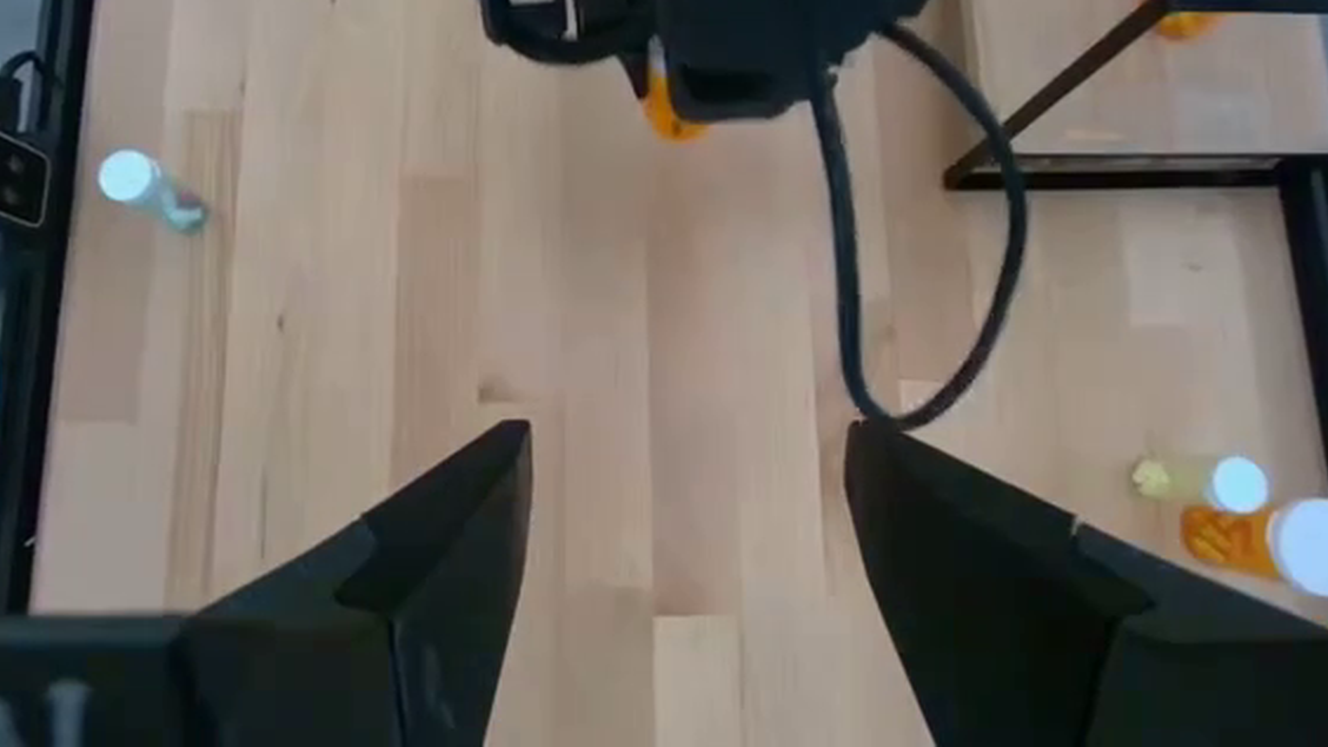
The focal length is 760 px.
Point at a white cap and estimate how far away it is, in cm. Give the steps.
Pixel: (1317, 531)
Edge pixels: (1318, 500), (1318, 595)
Apparent size = 595 - 500 = 95 px
True size ≈ 4.3 cm
Distance = focal length × true size / apparent size = 760 × 4.3 / 95 = 34.4 cm
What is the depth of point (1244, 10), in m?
0.27
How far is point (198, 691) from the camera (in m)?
0.04
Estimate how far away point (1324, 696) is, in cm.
4.0
